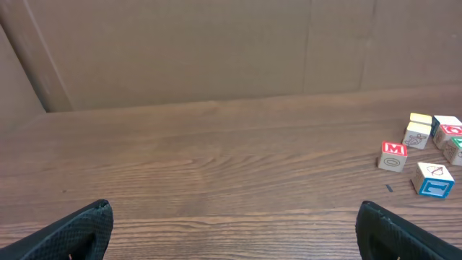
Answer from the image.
Input: Would the gripper still be short of the cube at (x=417, y=130) after advancing 10 centimeters in the direction it points? Reply YES or NO.
Output: YES
Input: What lateral offset do the fingertips have to make up to be aligned with the cube at (x=417, y=130) (cm)?
Output: right 30.0 centimeters
